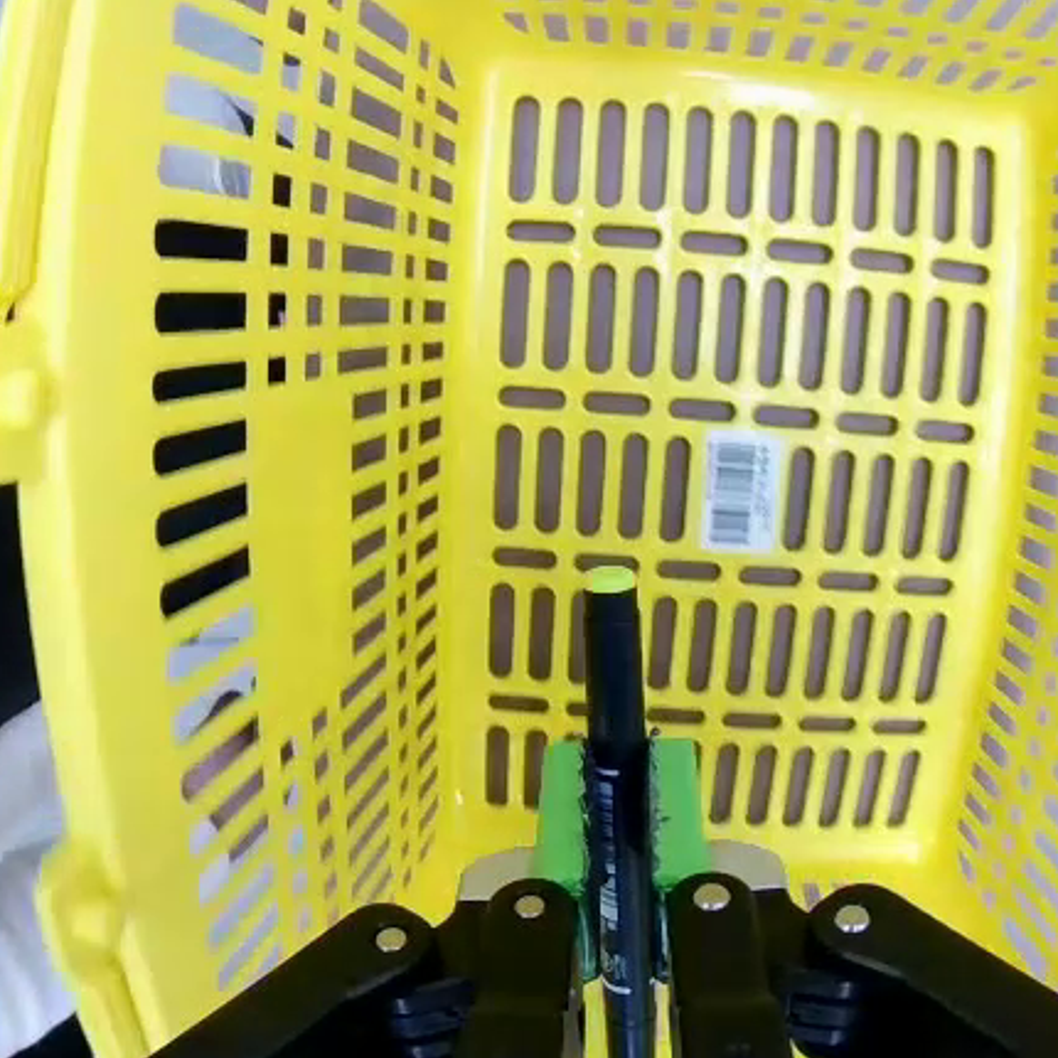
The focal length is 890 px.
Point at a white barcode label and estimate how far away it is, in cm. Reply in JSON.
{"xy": [744, 458], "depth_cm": 28.7}
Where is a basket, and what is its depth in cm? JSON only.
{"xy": [896, 291], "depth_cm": 27.5}
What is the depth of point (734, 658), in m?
0.306
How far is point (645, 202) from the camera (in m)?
0.273
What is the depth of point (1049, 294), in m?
0.256
